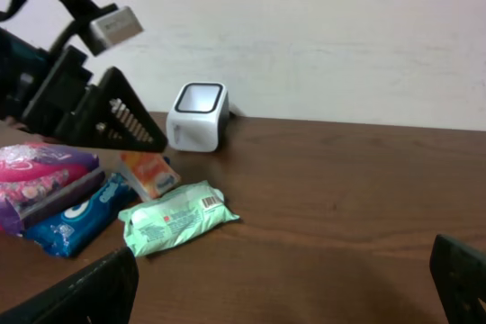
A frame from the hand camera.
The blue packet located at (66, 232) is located 30.5 centimetres from the end effector's fingertips.
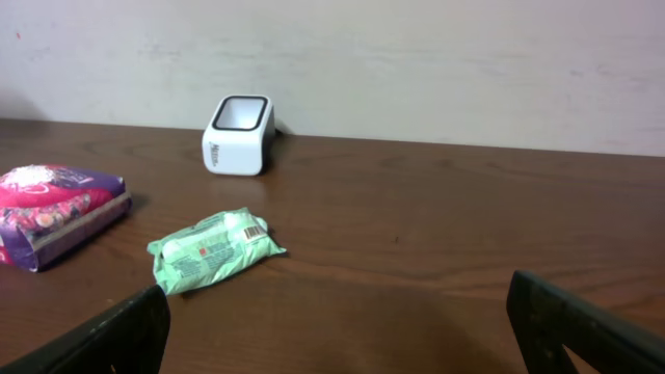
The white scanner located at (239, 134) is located 41.1 centimetres from the end effector's fingertips.
